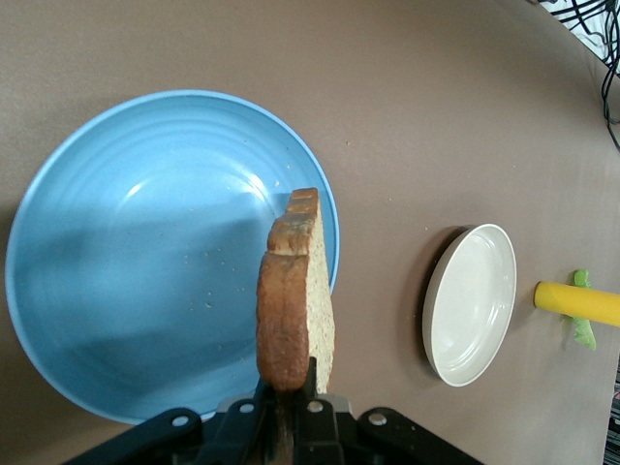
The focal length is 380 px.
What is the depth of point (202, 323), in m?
0.25
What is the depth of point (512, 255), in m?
0.50
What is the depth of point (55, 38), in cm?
18.6
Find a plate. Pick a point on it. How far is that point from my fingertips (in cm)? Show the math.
Where the fingertips would meet: at (289, 378), depth ≈ 16.4 cm
Plate: at (116, 291), depth ≈ 21.1 cm
Forward = object depth - fingertip depth = 21.1 - 16.4 = 4.7 cm
Right of the fingertips ≈ -10.1 cm
Down from the fingertips ≈ -3.1 cm
Distance = sqrt(forward^2 + right^2 + down^2) = sqrt(4.7^2 + (-10.1)^2 + (-3.1)^2) = 11.6 cm
